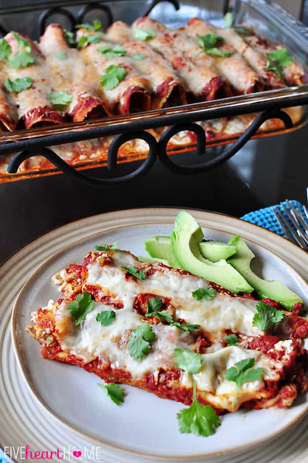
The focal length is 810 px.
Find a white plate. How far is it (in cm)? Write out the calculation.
Location: (139, 405)
Opposite edges: (14, 317), (283, 428)
Size in the image = sqrt((283 - 14)**2 + (428 - 317)**2) = 291 px
True size ~ 20.1 cm
Depth = focal length * true size / size in the image = 810 * 20.1 / 291 = 55.9 cm
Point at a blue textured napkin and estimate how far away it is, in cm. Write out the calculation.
Location: (270, 218)
Opposite edges: (243, 220), (303, 211)
Size in the image = sqrt((303 - 243)**2 + (220 - 211)**2) = 61 px
True size ~ 5.8 cm
Depth = focal length * true size / size in the image = 810 * 5.8 / 61 = 77.0 cm
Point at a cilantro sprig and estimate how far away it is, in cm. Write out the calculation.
Location: (196, 410)
Opposite edges: (184, 348), (202, 435)
Size in the image = sqrt((202 - 184)**2 + (435 - 348)**2) = 89 px
True size ~ 5.9 cm
Depth = focal length * true size / size in the image = 810 * 5.9 / 89 = 53.7 cm
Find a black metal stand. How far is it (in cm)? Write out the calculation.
Location: (153, 151)
Opposite edges: (9, 172), (290, 125)
Size in the image = sqrt((290 - 9)**2 + (172 - 125)**2) = 285 px
True size ~ 25.8 cm
Depth = focal length * true size / size in the image = 810 * 25.8 / 285 = 73.3 cm
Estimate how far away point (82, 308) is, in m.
0.582
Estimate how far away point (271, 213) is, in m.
0.773
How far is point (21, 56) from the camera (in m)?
0.894
